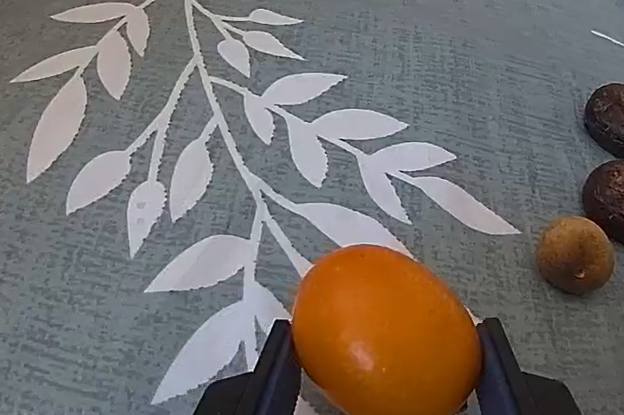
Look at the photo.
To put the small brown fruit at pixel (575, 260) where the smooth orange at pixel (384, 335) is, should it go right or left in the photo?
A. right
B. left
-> B.
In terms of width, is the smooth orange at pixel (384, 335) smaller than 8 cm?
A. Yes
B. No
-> A.
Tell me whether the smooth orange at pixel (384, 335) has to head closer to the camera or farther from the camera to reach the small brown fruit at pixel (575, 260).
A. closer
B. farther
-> B.
